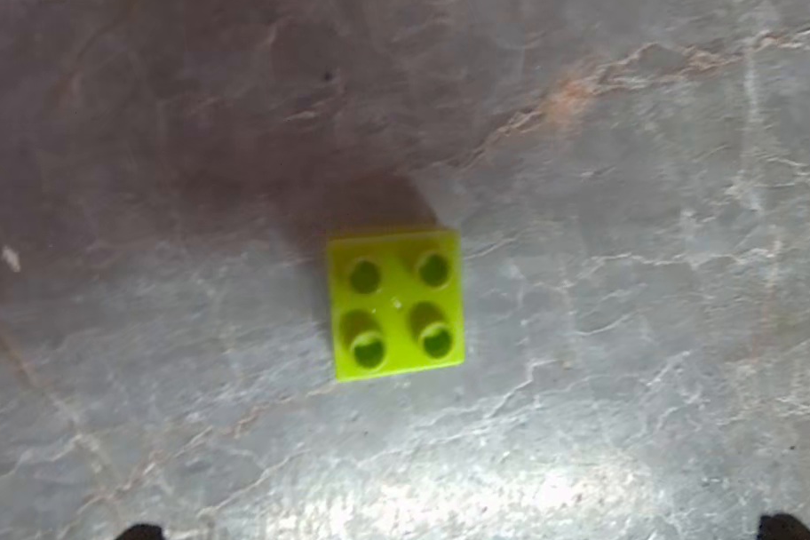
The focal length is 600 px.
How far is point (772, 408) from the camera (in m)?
0.20
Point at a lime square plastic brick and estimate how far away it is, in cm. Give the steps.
Pixel: (393, 272)
Edges: (391, 232), (402, 372)
Size in the image = sqrt((402 - 391)^2 + (372 - 232)^2) = 140 px
Actual size: about 3.1 cm
Depth = focal length * actual size / size in the image = 600 * 3.1 / 140 = 13.3 cm
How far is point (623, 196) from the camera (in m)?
0.18
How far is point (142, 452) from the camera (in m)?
0.15
